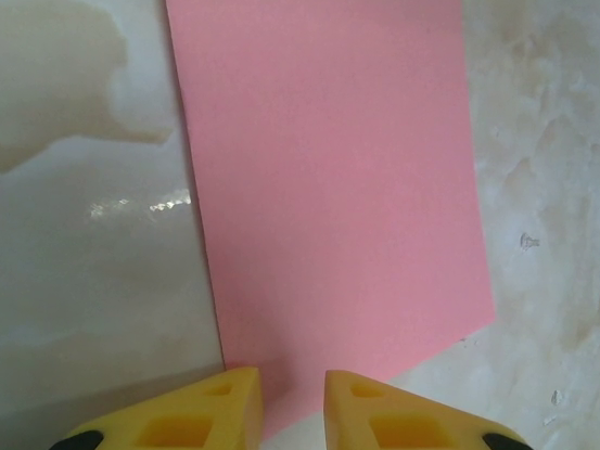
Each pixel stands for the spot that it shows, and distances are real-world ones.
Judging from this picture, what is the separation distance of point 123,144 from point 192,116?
15mm

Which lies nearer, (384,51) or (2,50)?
(2,50)

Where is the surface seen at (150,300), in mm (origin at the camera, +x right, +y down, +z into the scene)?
(-29, 15, 82)

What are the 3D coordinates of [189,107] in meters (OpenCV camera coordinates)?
(-0.022, -0.023, 0.085)

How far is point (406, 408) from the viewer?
0.235 ft

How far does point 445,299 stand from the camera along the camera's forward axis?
13.3 centimetres

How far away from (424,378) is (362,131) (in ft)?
0.249

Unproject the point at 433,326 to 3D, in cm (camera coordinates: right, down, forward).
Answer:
(4.1, 3.1, 13.0)

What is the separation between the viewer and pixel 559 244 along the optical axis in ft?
0.573

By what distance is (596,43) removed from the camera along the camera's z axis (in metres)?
0.187

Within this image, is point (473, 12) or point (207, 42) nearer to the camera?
point (207, 42)

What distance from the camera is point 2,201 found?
0.068m

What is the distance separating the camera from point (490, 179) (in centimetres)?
14.5

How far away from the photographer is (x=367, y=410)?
7.1cm

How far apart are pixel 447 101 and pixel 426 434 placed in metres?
0.097

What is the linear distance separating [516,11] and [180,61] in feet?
0.419

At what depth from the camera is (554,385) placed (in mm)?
177

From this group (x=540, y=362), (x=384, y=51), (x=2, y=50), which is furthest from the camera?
(x=540, y=362)

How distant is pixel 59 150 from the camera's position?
7.2 centimetres

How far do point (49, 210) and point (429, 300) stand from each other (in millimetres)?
103

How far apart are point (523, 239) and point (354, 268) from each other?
3.28 inches

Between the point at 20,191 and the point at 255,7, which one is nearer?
the point at 20,191

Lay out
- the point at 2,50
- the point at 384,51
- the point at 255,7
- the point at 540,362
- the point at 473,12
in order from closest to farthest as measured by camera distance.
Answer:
the point at 2,50 → the point at 255,7 → the point at 384,51 → the point at 473,12 → the point at 540,362
